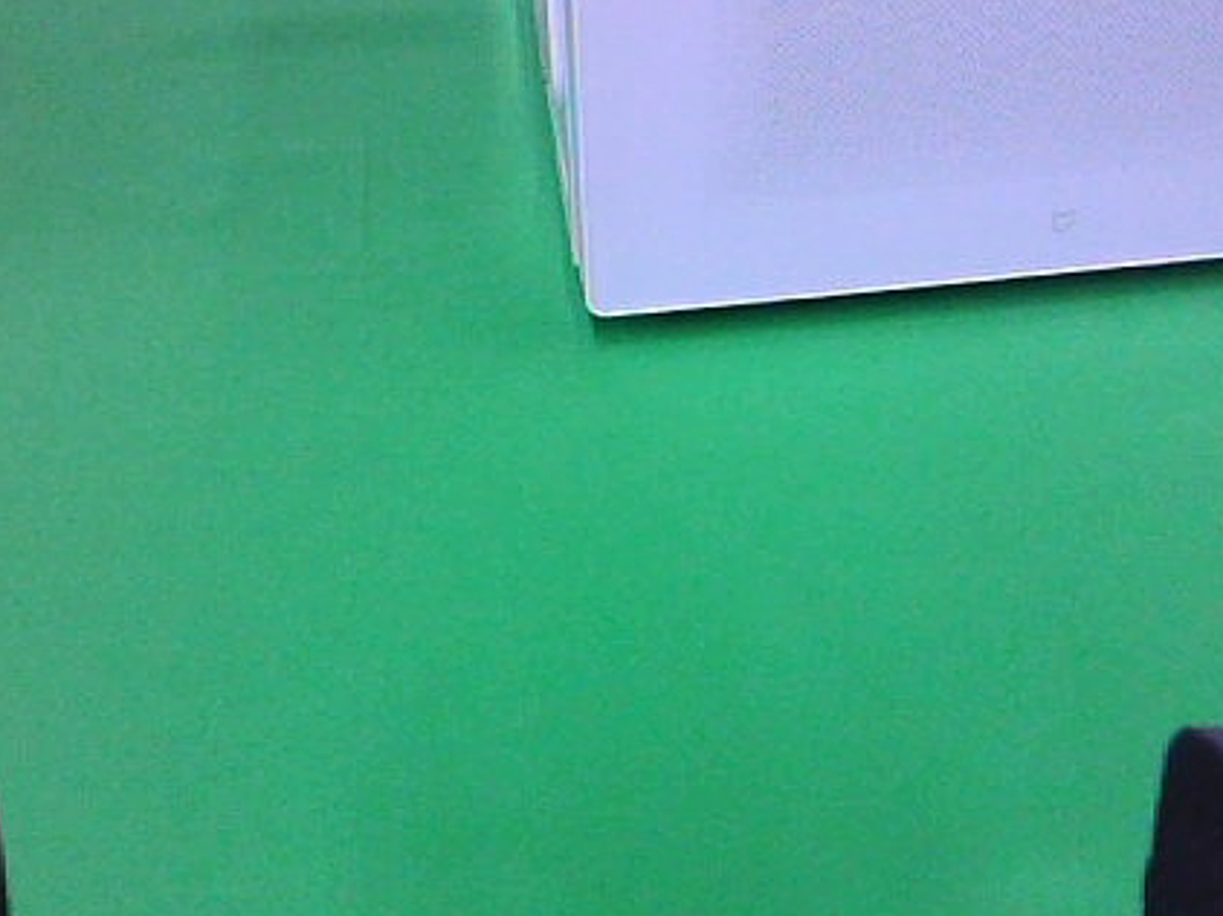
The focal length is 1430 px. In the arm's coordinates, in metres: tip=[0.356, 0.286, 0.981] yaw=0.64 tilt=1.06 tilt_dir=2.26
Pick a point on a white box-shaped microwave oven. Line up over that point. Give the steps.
White box-shaped microwave oven: at (850, 65)
Where the gripper would land: below the image
Error right in the image ~ 0.079 m
Error up in the image ~ 0.351 m
Image right, in the arm's axes = (cos(yaw), sin(yaw)) = (cos(0.64), sin(0.64)) = (0.802, 0.597)
Image up, in the arm's axes = (-sin(yaw), cos(yaw)) = (-0.597, 0.802)
Move = error right * image right + error up * image up = 0.079 * (0.802, 0.597) + 0.351 * (-0.597, 0.802) = (-0.146, 0.329) m
New position = tip + move = (0.356, 0.286) + (-0.146, 0.329) = (0.210, 0.615) m
Length of the move = sqrt((-0.146)**2 + 0.329**2) = 0.360 m
Lined up before moving (within 0.02 m)? 0.360 >= 0.02, so no
